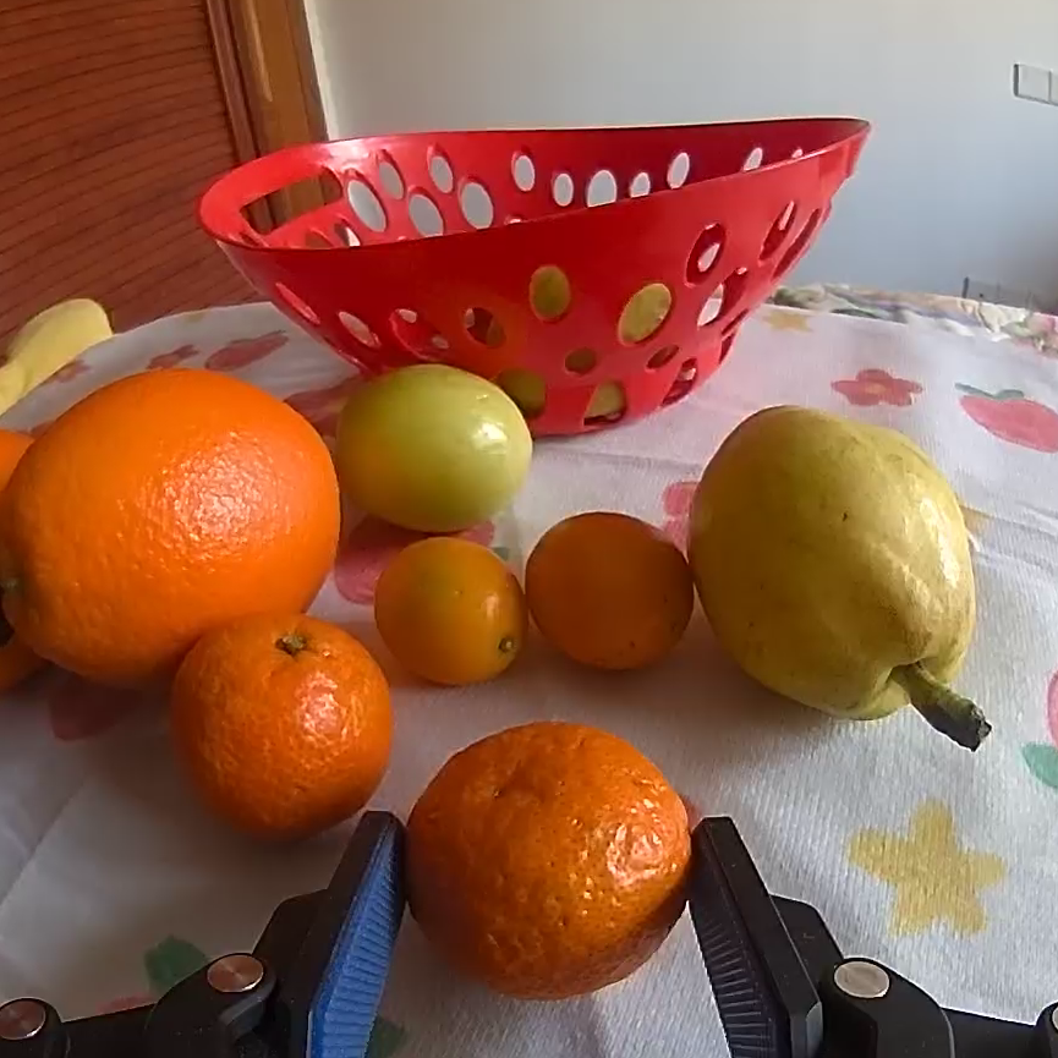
Should a rope on the yellow pear be pulled leftwards to centre it in the frame? Answer: yes
Is pulling the yellow pear to the left in the photo a way to move it away from the green-yellow round fruit @ <434, 447>? Answer: no
Of the yellow pear and the green-yellow round fruit @ <434, 447>, is the yellow pear the one that isn't nearer the camera? Answer: no
If they were matching objects, which would take up more pixels in this wrist-camera shot, the green-yellow round fruit @ <434, 447> or the yellow pear? Answer: the yellow pear
